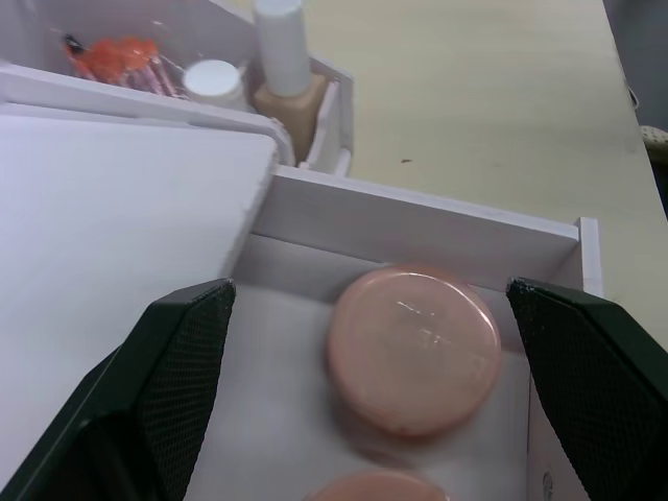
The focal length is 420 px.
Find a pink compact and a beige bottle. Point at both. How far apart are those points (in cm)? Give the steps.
Pink compact: at (413, 343), depth ≈ 12.5 cm
Beige bottle: at (290, 94), depth ≈ 20.9 cm
Gap in the image plane ≈ 11.6 cm
Depth gap = 20.9 − 12.5 = 8.4 cm
Straight-line distance = √(gap in the image plane² + depth gap²) = √(11.6² + 8.4²) = 14.3 cm
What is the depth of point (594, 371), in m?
0.068
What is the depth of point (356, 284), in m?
0.139
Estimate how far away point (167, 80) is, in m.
0.222
